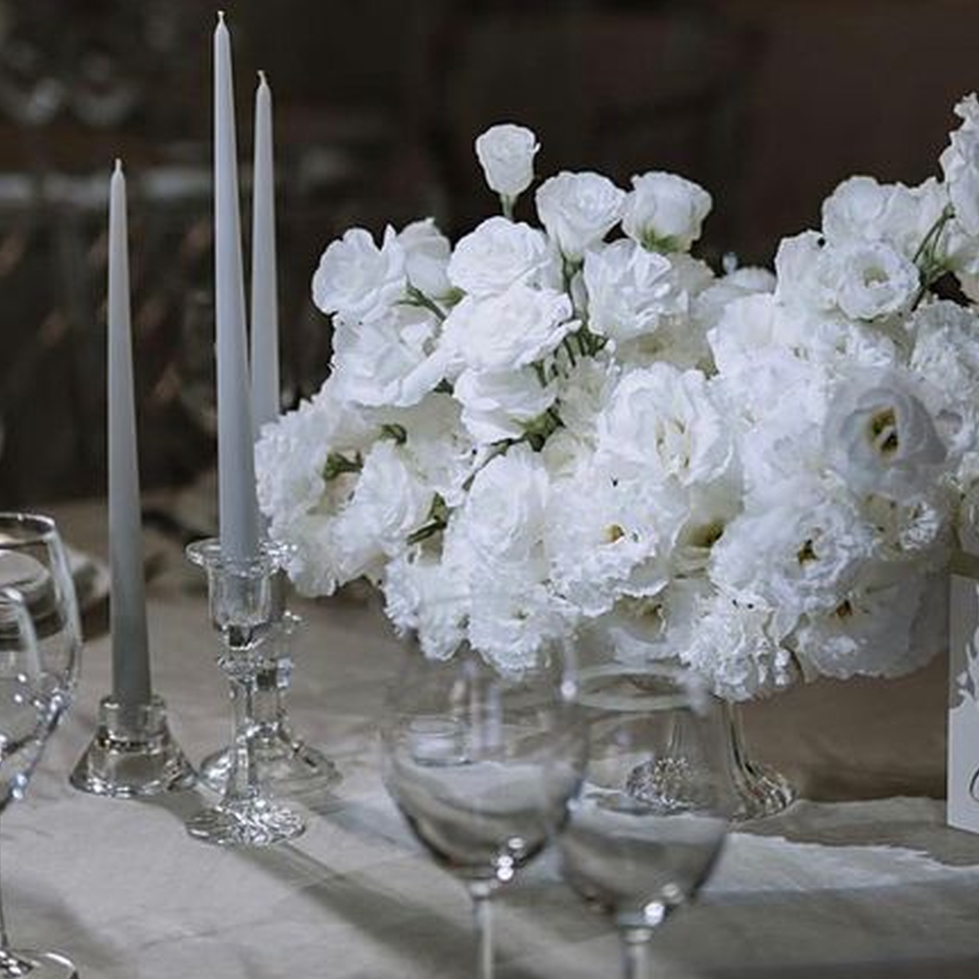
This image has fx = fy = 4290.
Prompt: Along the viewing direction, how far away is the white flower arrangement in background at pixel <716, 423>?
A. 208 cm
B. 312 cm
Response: A

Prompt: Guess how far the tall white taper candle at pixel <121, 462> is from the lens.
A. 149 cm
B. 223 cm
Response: B

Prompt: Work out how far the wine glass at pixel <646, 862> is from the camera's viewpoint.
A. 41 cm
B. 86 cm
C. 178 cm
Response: C

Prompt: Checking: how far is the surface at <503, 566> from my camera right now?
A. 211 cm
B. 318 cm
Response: A

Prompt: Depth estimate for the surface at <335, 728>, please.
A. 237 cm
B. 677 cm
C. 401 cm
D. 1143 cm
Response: A

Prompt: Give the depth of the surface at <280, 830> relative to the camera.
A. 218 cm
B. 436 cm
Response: A

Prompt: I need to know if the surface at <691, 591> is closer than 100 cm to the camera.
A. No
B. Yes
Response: A

